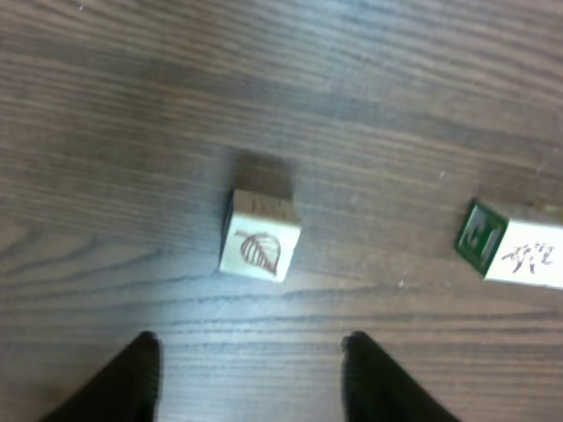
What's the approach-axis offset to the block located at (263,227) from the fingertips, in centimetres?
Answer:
7.6
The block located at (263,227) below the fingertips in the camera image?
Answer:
no
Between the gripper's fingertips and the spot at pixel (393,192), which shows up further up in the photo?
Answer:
the spot at pixel (393,192)
